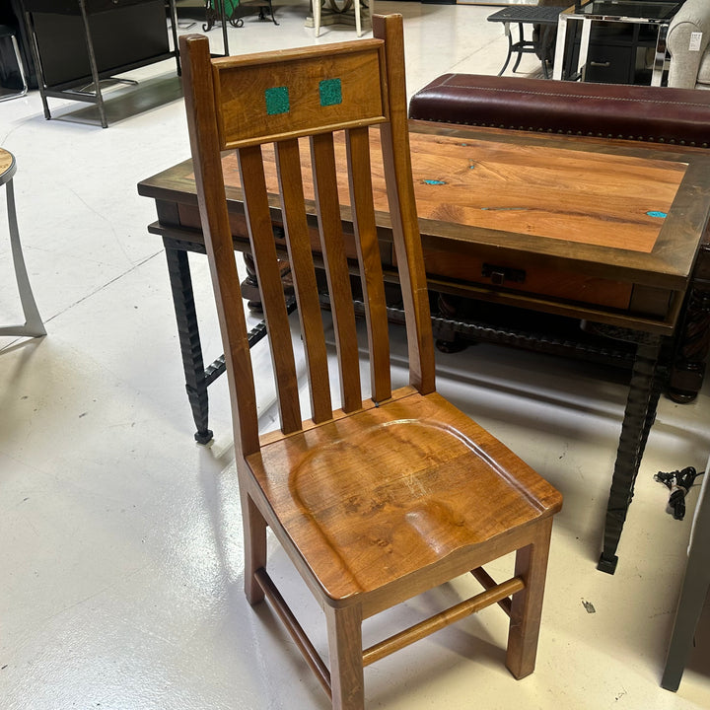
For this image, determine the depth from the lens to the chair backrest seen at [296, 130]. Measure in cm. 199.3 cm.
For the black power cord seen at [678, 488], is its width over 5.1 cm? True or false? True.
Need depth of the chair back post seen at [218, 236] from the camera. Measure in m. 1.960 m.
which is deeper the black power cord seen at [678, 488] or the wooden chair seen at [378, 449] The black power cord.
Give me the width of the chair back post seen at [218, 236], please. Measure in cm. 3.9 cm.
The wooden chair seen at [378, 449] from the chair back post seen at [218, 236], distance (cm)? 48.4 cm.
